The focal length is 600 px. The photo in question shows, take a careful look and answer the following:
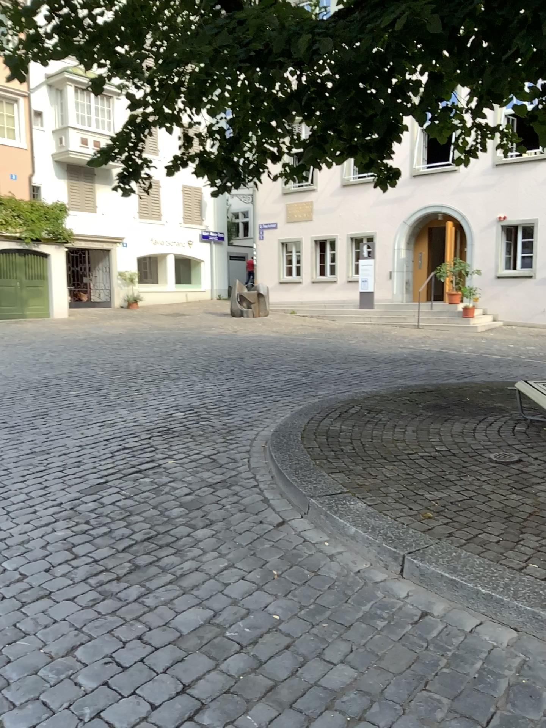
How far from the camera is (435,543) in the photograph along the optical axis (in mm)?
2961

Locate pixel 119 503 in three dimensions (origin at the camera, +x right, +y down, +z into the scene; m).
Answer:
(-0.97, 0.89, 3.81)

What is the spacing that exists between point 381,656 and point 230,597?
2.41 feet

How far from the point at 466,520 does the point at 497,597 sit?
2.48 ft

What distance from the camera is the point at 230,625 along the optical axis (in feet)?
8.11

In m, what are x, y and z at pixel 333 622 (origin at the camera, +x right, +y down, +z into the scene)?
(0.24, 1.07, 2.48)

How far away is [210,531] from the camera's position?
3379 mm

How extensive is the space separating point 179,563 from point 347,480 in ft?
4.38

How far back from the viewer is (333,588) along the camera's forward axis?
273cm

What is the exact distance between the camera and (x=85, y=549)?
3.19m

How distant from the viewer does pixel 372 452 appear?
454 cm

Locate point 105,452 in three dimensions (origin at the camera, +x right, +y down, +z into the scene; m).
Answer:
(-1.34, 0.72, 4.80)

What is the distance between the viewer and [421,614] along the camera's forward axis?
2506 mm

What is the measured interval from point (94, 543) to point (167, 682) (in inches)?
49.9

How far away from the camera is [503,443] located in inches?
185

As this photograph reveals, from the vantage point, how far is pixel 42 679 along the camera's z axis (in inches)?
85.7
